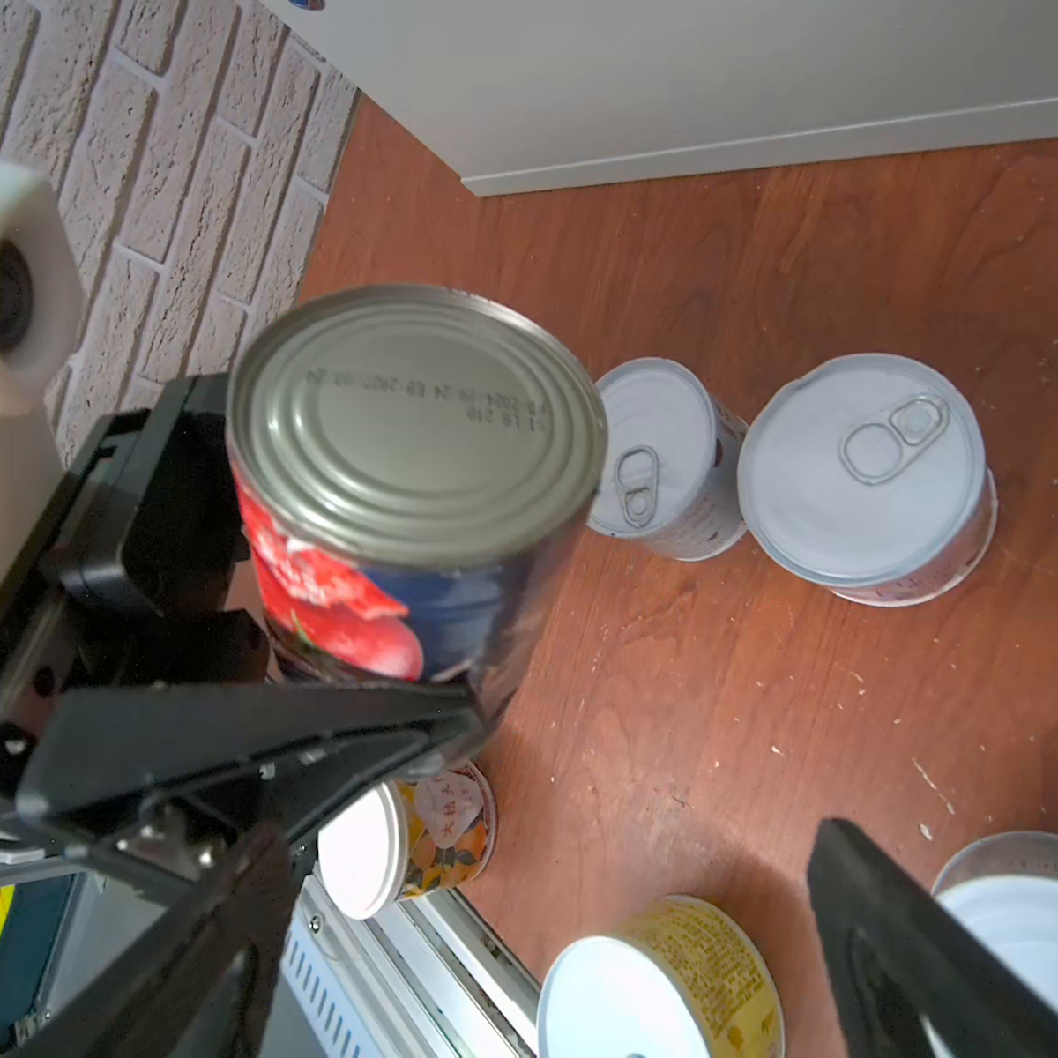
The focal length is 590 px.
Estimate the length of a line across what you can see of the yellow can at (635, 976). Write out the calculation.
Real size: about 8.8 cm
Edges: (547, 976), (770, 976)
Size in the image = 770 - 547 = 223 px
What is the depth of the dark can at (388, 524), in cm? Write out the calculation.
Real size: about 8.2 cm
Edges: (347, 680), (452, 291)
Size in the image = sqrt((452 - 347)^2 + (680 - 291)^2) = 403 px
Distance = focal length * real size / size in the image = 590 * 8.2 / 403 = 12.0 cm
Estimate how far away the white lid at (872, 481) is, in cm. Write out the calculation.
Real size: about 7.2 cm
Edges: (781, 389), (939, 548)
Size in the image = sqrt((939 - 781)^2 + (548 - 389)^2) = 224 px
Distance = focal length * real size / size in the image = 590 * 7.2 / 224 = 19.0 cm
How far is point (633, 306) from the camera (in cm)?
35.0
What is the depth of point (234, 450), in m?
0.10
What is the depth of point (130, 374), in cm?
62.8
